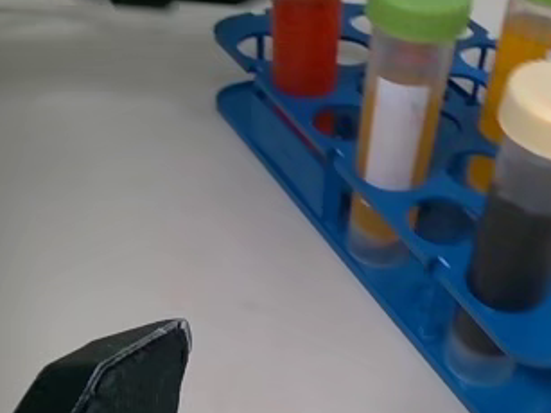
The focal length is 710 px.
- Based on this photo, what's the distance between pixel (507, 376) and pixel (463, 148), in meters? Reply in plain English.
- The estimated distance from pixel (463, 148) to pixel (507, 376) is 0.098 metres.
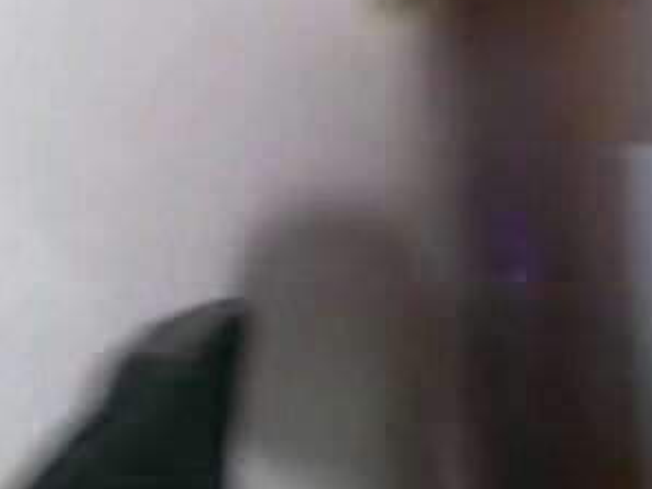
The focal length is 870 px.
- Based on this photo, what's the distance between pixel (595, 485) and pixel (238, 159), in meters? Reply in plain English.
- The estimated distance from pixel (238, 159) to pixel (595, 485) is 0.057 metres.
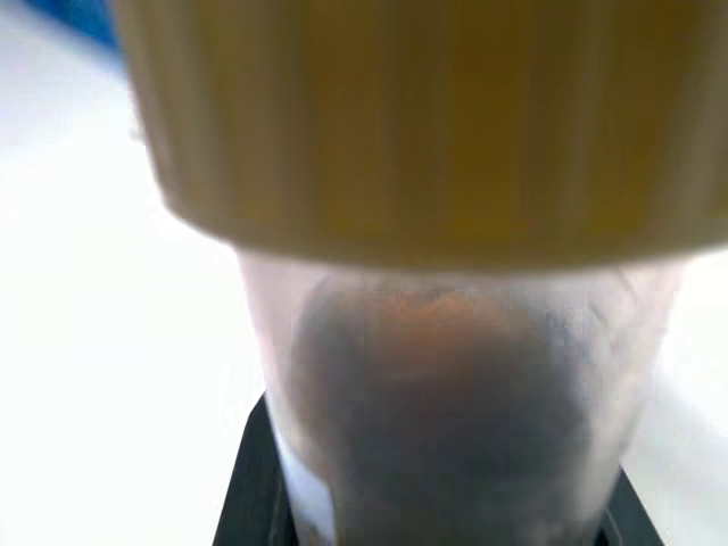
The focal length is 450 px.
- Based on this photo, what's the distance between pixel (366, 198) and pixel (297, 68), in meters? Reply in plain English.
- The estimated distance from pixel (297, 68) to pixel (366, 198) is 0.029 metres.
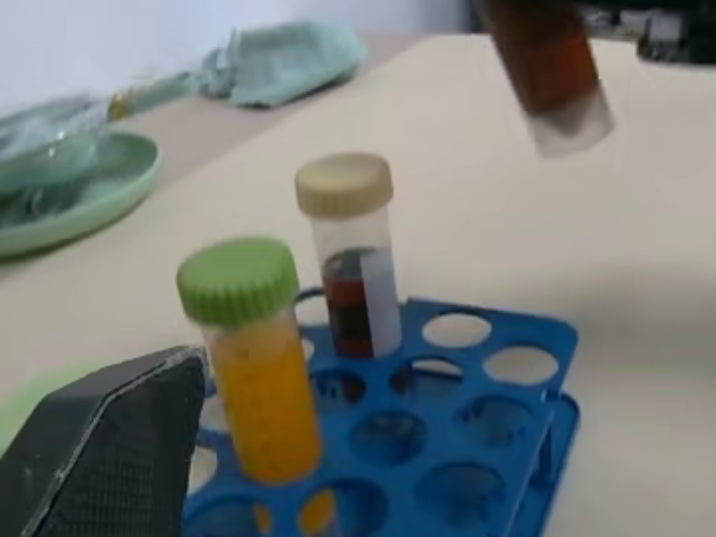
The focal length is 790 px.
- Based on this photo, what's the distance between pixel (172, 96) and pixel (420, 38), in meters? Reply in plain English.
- The estimated distance from pixel (420, 38) to pixel (172, 96) is 0.306 metres.
